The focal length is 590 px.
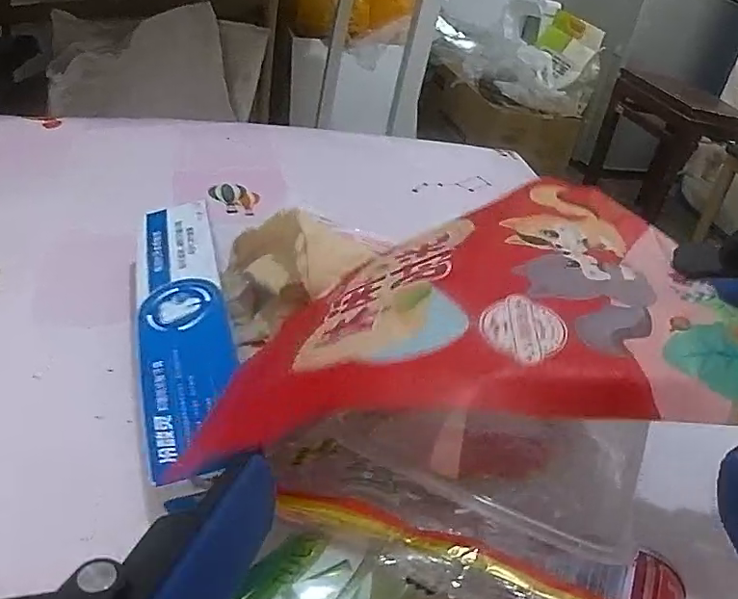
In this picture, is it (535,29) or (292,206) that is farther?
(535,29)

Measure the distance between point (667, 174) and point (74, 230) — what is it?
1391 millimetres

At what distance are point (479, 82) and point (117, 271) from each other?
140.3 cm

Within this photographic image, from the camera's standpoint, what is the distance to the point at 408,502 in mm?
161

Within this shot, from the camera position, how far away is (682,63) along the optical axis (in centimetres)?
166.7

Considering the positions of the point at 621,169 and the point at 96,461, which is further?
the point at 621,169

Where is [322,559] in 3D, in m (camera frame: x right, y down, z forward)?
(-0.016, 0.074, 0.160)

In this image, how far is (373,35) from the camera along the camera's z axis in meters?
1.597

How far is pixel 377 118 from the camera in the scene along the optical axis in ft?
5.410

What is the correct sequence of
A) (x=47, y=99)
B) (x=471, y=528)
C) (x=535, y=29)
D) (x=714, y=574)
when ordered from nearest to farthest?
(x=471, y=528), (x=714, y=574), (x=47, y=99), (x=535, y=29)

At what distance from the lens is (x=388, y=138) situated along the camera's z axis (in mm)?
588

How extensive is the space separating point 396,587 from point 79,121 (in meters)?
0.563

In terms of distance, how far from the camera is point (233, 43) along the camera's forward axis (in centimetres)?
125.5

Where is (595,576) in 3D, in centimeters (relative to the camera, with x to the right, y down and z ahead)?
(6.3, 8.2, 15.1)

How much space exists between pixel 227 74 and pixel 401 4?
0.638 meters

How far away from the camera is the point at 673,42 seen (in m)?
1.615

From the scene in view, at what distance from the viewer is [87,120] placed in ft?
1.785
